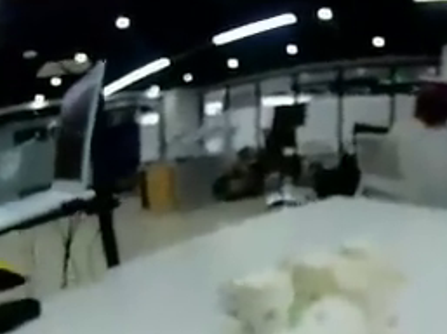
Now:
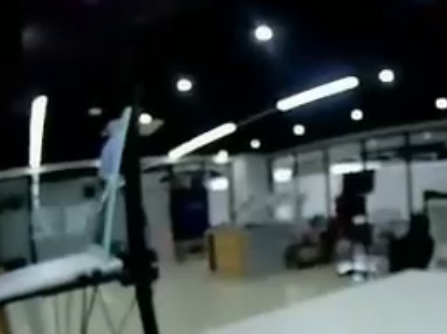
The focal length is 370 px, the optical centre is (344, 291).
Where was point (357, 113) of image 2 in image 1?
[292, 48]
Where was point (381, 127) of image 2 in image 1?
[315, 62]
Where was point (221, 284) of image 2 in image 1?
[153, 218]
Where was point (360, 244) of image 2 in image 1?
[289, 176]
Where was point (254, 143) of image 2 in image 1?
[187, 77]
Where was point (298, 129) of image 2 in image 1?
[232, 63]
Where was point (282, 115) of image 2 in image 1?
[217, 50]
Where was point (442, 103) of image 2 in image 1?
[379, 42]
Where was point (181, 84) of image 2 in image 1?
[120, 22]
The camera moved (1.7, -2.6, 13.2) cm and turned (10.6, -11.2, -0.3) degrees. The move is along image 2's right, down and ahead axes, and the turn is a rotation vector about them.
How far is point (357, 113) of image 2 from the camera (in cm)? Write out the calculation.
Same point in image 1: (292, 48)
Lens distortion: too large to triangulate
Depth ≈ 528.6 cm
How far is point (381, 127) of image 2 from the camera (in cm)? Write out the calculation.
Same point in image 1: (315, 62)
Lens distortion: too large to triangulate
Depth ≈ 540.4 cm
